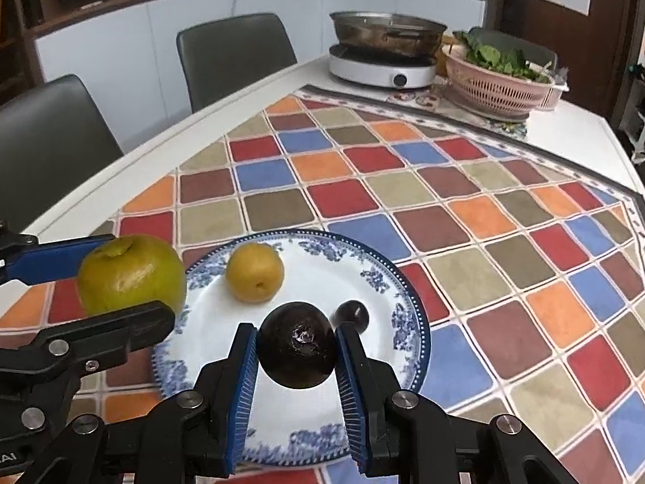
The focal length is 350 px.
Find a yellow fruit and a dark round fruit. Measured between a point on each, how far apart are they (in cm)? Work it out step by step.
Yellow fruit: at (254, 274), depth: about 27.1 cm
Dark round fruit: at (352, 310), depth: about 26.1 cm
Gap across the image: about 8.0 cm
Depth gap = 27.1 - 26.1 = 1.0 cm
Distance = sqrt(gap across the image^2 + depth gap^2) = sqrt(8.0^2 + 1.0^2) = 8.1 cm
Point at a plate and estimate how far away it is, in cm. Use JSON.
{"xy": [295, 426], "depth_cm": 21.1}
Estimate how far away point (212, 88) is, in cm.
80.0
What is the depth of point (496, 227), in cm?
36.0
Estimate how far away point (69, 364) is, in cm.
8.7
